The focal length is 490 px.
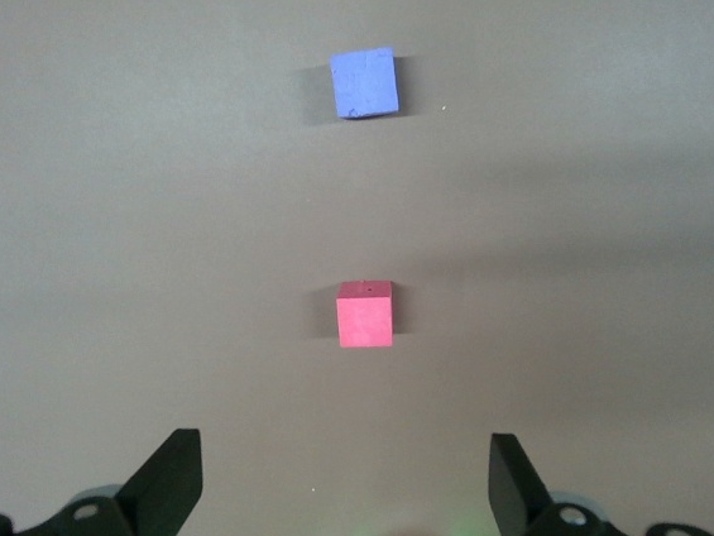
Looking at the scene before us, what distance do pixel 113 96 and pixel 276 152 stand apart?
190 mm

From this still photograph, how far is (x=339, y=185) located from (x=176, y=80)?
0.693 feet

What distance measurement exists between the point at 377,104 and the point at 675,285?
41.6cm

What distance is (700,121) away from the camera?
20.49 inches

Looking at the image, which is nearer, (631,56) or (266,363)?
(631,56)

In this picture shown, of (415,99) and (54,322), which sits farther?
(54,322)

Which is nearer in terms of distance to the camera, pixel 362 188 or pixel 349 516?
pixel 362 188

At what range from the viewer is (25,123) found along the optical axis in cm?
57.2

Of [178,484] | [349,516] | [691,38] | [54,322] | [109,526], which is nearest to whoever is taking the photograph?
[109,526]

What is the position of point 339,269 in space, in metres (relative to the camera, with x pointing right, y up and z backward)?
(-0.021, -0.002, -0.594)

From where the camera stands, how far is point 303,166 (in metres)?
0.56

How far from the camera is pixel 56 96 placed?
0.56 m

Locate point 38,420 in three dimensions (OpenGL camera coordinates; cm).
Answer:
(-43.7, -20.9, -68.1)

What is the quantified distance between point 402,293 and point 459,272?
7.3cm

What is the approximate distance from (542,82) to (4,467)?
2.855 feet

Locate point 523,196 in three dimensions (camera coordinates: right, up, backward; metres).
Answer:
(0.192, 0.082, -0.555)

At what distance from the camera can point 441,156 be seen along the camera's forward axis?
1.805 feet

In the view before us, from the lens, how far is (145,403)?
0.66 m

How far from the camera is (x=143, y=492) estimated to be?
0.12 meters

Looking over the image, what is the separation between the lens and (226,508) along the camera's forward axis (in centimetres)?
70.4

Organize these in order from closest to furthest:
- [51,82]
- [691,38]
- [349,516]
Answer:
[691,38] → [51,82] → [349,516]

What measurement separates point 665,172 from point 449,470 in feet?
1.52

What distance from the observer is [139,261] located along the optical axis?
0.61 meters
